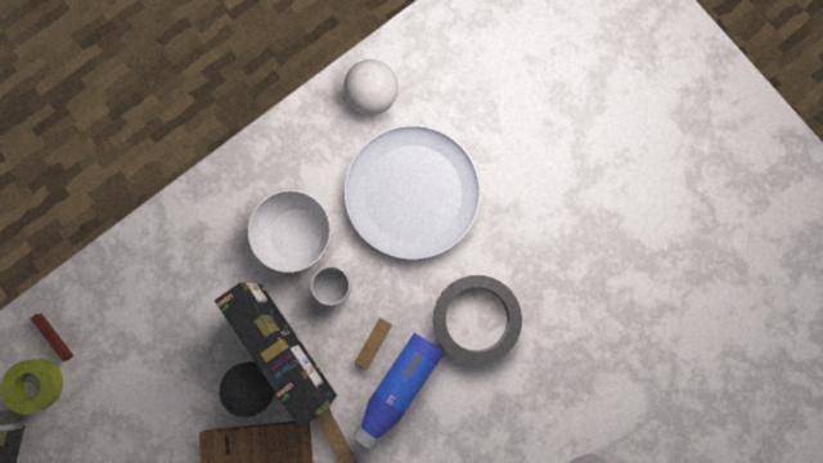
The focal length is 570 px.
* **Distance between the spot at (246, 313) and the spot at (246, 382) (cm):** 8.6
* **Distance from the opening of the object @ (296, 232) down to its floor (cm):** 4.0
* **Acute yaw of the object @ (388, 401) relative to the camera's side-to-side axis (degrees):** 56
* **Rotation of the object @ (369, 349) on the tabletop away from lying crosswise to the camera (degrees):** 61
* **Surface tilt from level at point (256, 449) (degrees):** 0
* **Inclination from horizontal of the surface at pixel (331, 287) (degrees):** 0
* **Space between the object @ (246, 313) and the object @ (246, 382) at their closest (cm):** 1.1
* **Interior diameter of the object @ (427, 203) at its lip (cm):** 16.2
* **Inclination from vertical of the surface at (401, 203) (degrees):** 90
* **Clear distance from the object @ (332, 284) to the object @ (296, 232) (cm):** 0.9
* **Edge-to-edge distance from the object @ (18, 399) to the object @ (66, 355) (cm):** 1.4
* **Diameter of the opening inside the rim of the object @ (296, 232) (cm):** 9.4
